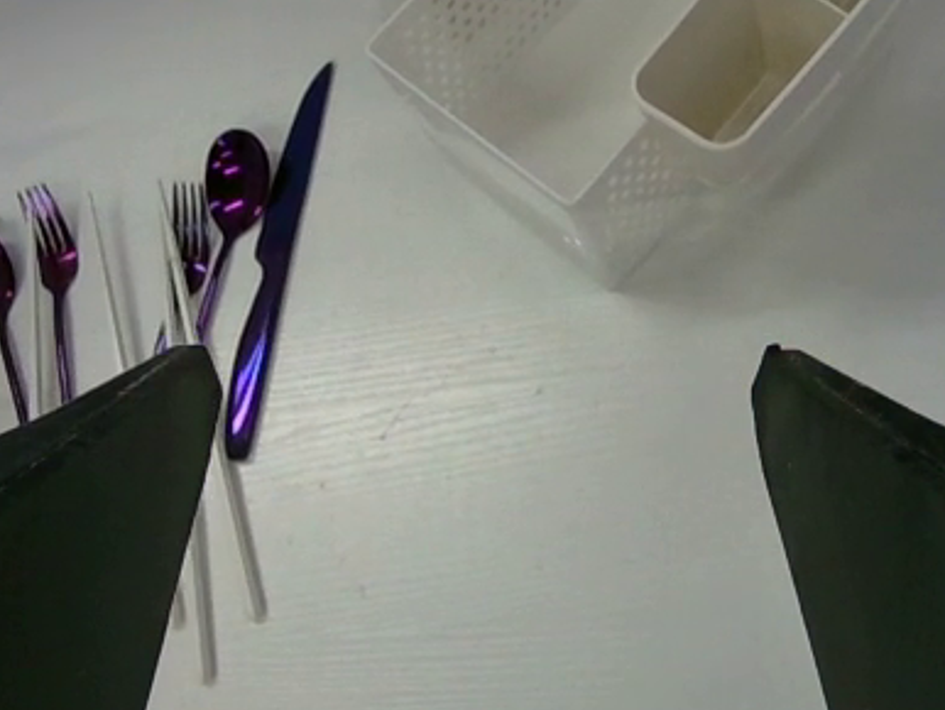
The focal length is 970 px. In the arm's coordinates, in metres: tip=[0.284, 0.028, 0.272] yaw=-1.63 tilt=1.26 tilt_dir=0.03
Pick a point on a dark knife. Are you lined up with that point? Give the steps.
Dark knife: pixel (287, 194)
Going straight down, the gripper lands at: (668, 534)
Offset right in the picture ≈ -0.183 m
Offset up in the picture ≈ 0.174 m
Picture right, in the arm's axes = (cos(yaw), sin(yaw)) = (cos(-1.63), sin(-1.63)) = (-0.059, -0.998)
Picture up, in the arm's axes = (-sin(yaw), cos(yaw)) = (0.998, -0.059)
Move = offset right * picture right + offset up * picture up = -0.183 * (-0.059, -0.998) + 0.174 * (0.998, -0.059) = (0.184, 0.172) m
Target = tip + move = (0.284, 0.028) + (0.184, 0.172) = (0.468, 0.200) m
Length of the move = sqrt(0.184^2 + 0.172^2) = 0.252 m
Lined up (within 0.02 m)? 0.252 >= 0.02, so no
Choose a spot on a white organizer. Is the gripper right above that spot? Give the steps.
White organizer: pixel (625, 40)
Going straight down, the gripper lands at: (668, 534)
Offset right in the picture ≈ -0.003 m
Offset up in the picture ≈ 0.234 m
Picture right, in the arm's axes = (cos(yaw), sin(yaw)) = (cos(-1.63), sin(-1.63)) = (-0.059, -0.998)
Picture up, in the arm's axes = (-sin(yaw), cos(yaw)) = (0.998, -0.059)
Move = offset right * picture right + offset up * picture up = -0.003 * (-0.059, -0.998) + 0.234 * (0.998, -0.059) = (0.234, -0.011) m
Target = tip + move = (0.284, 0.028) + (0.234, -0.011) = (0.518, 0.017) m
Length of the move = sqrt(0.234^2 + (-0.011)^2) = 0.234 m
Lined up (within 0.02 m)? 0.234 >= 0.02, so no
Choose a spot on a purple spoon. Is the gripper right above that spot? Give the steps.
Purple spoon: pixel (238, 162)
Going straight down, the gripper lands at: (668, 534)
Offset right in the picture ≈ -0.200 m
Offset up in the picture ≈ 0.184 m
Picture right, in the arm's axes = (cos(yaw), sin(yaw)) = (cos(-1.63), sin(-1.63)) = (-0.059, -0.998)
Picture up, in the arm's axes = (-sin(yaw), cos(yaw)) = (0.998, -0.059)
Move = offset right * picture right + offset up * picture up = -0.200 * (-0.059, -0.998) + 0.184 * (0.998, -0.059) = (0.195, 0.189) m
Target = tip + move = (0.284, 0.028) + (0.195, 0.189) = (0.479, 0.217) m
Length of the move = sqrt(0.195^2 + 0.189^2) = 0.272 m
Lined up (within 0.02 m)? 0.272 >= 0.02, so no
